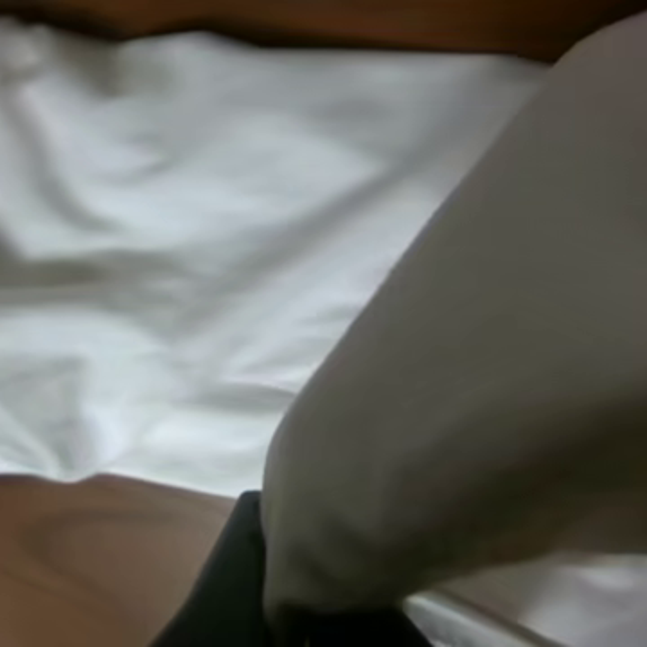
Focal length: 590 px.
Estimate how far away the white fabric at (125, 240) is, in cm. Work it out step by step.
Physical span ≈ 19.5 cm
Opposite edges: (105, 471), (144, 42)
Span in pixels = √((144 − 105)² + (471 − 42)²) = 431 px
Distance = focal length × physical span ÷ span in pixels = 590 × 19.5 ÷ 431 = 26.7 cm
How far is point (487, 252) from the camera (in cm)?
20.0
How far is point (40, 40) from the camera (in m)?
0.234
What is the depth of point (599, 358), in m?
0.198
